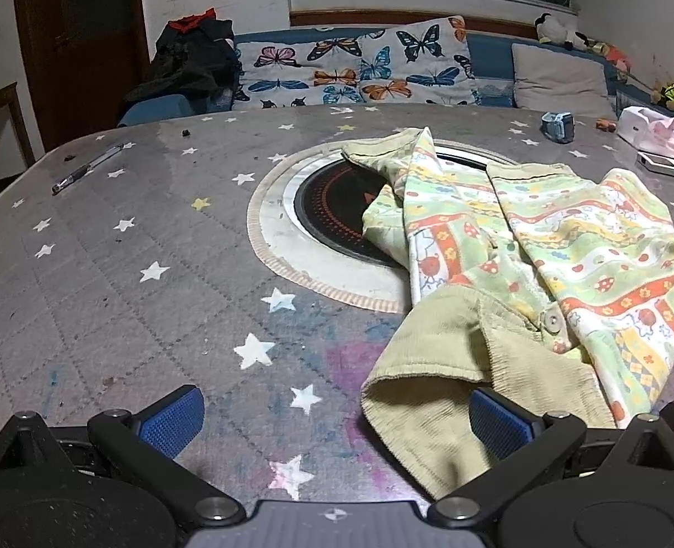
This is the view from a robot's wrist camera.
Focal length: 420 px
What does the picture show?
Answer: A gripper faces a table with a grey star-patterned cover, on which a small patterned garment with a tan collar or cuff lies partly over a round black inset, with a sofa and butterfly cushions behind.
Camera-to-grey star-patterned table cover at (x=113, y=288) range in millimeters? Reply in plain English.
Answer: As far as I can tell, the grey star-patterned table cover at (x=113, y=288) is 279 mm from the camera.
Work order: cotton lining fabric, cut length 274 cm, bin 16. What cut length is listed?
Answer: 274 cm
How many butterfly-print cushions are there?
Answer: Two
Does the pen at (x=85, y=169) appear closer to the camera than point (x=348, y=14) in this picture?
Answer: Yes.
